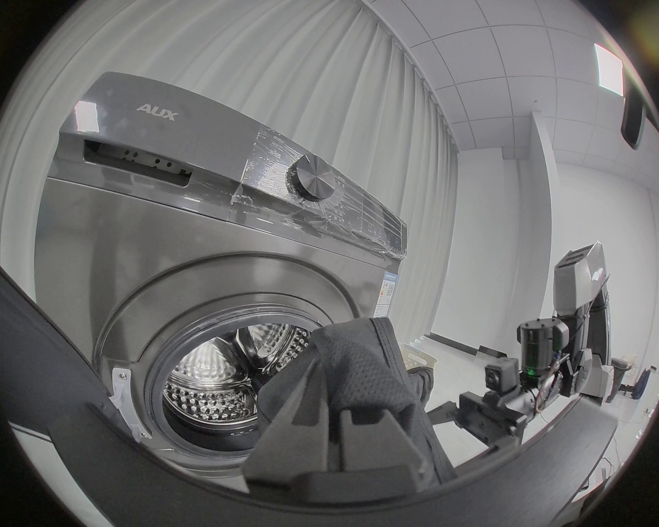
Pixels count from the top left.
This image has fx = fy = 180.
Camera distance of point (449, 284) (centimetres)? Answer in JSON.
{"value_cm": 199.9}
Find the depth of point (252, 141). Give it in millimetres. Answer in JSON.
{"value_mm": 177}
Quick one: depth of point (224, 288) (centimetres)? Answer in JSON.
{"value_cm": 19.7}
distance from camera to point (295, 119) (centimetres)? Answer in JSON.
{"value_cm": 65.7}
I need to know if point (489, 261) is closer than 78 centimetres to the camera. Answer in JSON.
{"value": false}
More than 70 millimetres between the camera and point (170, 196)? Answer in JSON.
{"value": true}
